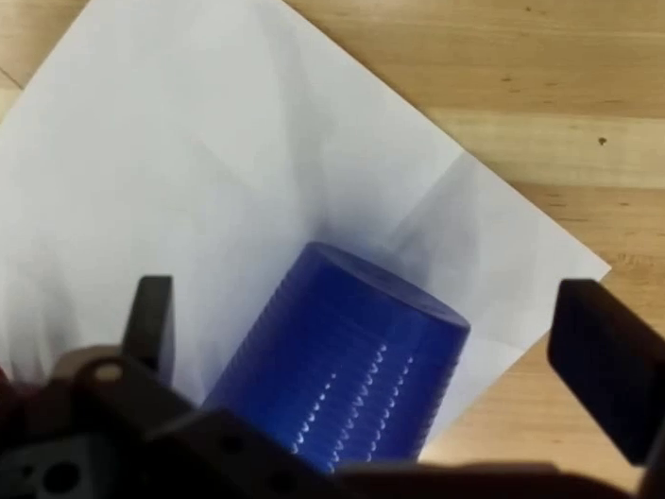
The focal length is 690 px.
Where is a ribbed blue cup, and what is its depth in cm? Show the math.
Location: (334, 377)
Endpoints: (259, 317), (434, 414)
Span in pixels = √((434 − 259)² + (414 − 317)²) = 200 px
True span ≈ 6.3 cm
Distance = focal length × true span ÷ span in pixels = 690 × 6.3 ÷ 200 = 21.7 cm
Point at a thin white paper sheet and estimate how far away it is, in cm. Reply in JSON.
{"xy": [200, 146], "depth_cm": 26.5}
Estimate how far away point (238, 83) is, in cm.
25.8
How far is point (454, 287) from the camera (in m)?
0.277
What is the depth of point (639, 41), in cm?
25.0
